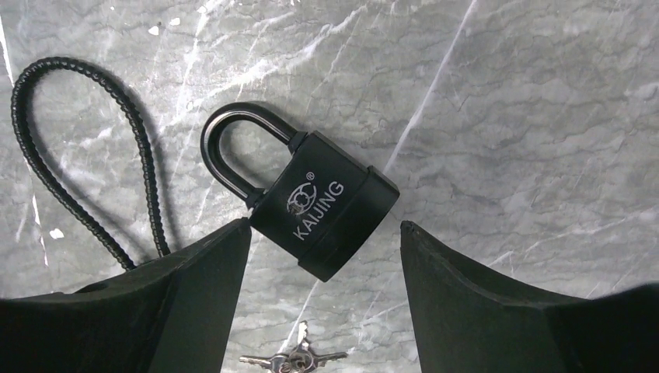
Give me the signed offset of the black KAIJING padlock from the camera along each of the axes x right, y forward, z up, in millimeters.

(-3, 148, -7)

where's the shackle relative to the fingertips? xyz in millimeters, axes x right, y forward, z up

(-34, 5, 52)

